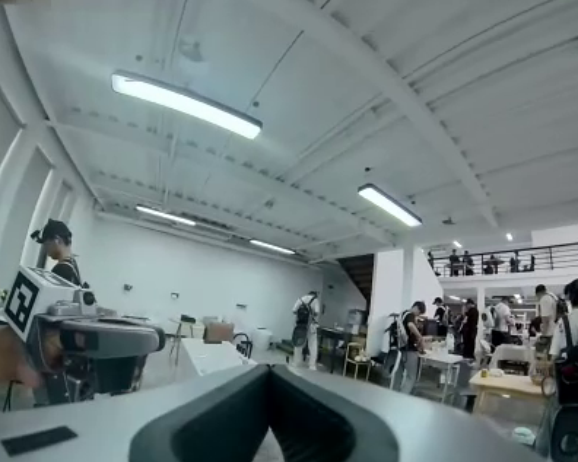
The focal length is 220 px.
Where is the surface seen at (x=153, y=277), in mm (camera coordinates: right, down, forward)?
(-2985, 976, 4269)

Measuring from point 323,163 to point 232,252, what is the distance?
337.4 centimetres

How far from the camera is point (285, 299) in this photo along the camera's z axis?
17.900 feet

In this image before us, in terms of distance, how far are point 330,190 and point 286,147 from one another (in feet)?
3.279

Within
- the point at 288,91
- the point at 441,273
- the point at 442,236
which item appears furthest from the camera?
the point at 441,273

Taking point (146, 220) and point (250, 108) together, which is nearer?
point (250, 108)

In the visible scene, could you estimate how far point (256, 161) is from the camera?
2.618m

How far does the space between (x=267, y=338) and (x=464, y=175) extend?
200.20 inches

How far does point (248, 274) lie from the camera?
517.6 centimetres

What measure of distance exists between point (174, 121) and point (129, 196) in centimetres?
261.4

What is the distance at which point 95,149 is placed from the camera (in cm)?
241.2

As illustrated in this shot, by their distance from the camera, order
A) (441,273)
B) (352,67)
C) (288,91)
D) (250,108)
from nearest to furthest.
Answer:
(352,67) → (288,91) → (250,108) → (441,273)

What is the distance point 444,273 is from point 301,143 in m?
6.494

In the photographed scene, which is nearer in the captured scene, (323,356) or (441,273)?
(323,356)

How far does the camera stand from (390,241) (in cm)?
411.1

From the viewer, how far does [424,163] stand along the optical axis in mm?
2167

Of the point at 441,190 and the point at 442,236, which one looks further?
the point at 442,236

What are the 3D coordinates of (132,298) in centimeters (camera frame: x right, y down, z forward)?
(-343.9, 139.6, 398.5)

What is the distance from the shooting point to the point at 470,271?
549.9cm

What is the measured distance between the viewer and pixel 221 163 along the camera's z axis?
256.2 cm

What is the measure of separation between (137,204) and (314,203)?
3.220m

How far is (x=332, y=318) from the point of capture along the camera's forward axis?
543.4cm

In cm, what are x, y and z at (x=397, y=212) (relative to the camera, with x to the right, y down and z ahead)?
(133.1, -25.3, 258.9)
